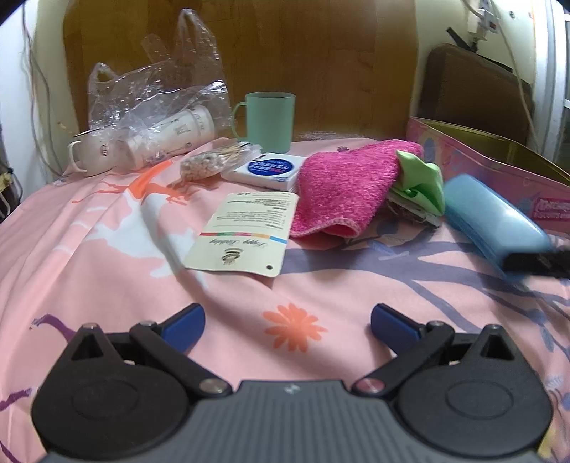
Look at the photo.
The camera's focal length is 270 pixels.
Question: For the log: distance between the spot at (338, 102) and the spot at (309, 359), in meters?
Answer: 0.483 metres

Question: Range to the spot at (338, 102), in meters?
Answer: 0.461 metres

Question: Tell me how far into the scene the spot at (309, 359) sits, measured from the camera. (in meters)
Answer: 0.125 metres

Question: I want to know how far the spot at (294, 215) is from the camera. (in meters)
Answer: 0.219 metres

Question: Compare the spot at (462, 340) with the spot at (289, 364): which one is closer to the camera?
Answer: the spot at (462, 340)

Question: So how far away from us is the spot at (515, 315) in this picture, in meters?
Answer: 0.140 metres

